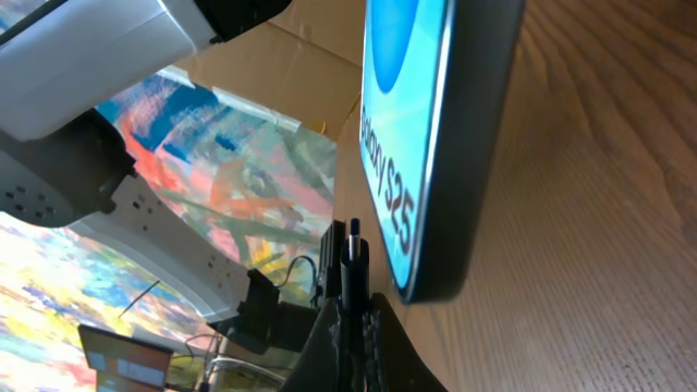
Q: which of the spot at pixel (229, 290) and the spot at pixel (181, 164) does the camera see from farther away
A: The spot at pixel (181, 164)
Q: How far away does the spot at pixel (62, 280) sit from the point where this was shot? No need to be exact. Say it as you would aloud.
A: One thousand four hundred seventy-eight millimetres
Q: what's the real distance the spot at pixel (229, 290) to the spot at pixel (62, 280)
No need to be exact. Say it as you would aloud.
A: One thousand five hundred six millimetres
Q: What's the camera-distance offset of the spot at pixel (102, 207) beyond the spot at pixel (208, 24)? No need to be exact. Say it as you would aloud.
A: One hundred twelve millimetres
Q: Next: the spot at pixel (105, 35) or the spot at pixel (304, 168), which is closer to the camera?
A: The spot at pixel (105, 35)
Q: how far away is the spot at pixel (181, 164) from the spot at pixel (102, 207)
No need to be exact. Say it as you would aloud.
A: Seven hundred ninety-four millimetres
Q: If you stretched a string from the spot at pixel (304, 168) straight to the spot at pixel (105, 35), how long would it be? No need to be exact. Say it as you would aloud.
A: Eight hundred forty-two millimetres
